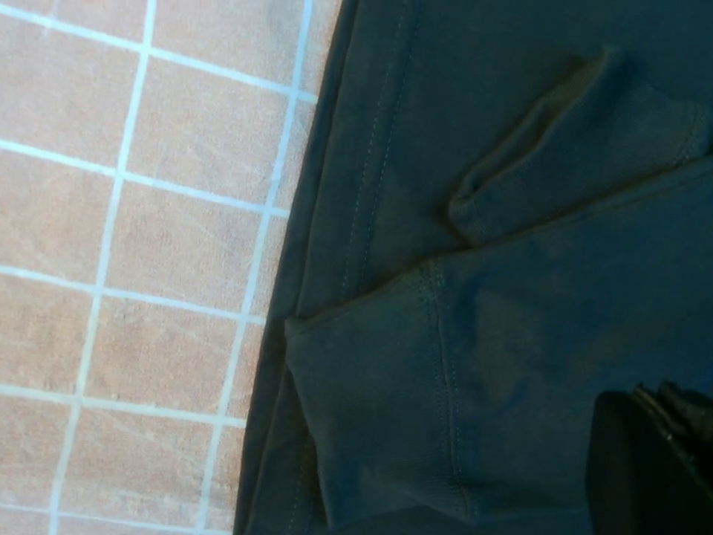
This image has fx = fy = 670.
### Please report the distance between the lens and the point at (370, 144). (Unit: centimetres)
22.8 cm.

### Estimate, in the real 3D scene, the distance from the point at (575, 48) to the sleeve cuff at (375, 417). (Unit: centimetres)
15.0 cm.

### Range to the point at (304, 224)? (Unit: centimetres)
23.1 cm.

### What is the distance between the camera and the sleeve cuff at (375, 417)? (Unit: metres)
0.246 m.

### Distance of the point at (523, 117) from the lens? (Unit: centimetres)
23.4 cm.

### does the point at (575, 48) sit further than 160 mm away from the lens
Yep.

